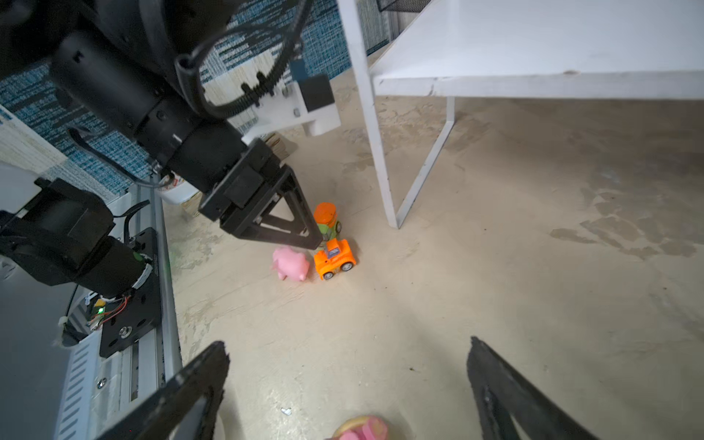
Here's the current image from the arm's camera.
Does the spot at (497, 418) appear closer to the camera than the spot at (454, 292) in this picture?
yes
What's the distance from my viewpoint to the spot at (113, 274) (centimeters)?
From the viewpoint of this photo, the spot at (113, 274) is 31.5 centimeters away.
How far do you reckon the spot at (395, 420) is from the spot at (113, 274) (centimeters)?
The real-world distance between the spot at (395, 420) and the spot at (113, 274) is approximately 36.6 centimeters.
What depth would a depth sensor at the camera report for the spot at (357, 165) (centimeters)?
The estimated depth of the spot at (357, 165) from the camera is 38.7 centimeters.
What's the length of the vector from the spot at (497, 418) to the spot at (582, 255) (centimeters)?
The vector from the spot at (497, 418) to the spot at (582, 255) has a length of 21.2 centimeters.
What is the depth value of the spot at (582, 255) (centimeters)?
The distance from the camera to the spot at (582, 255) is 21.9 centimeters.
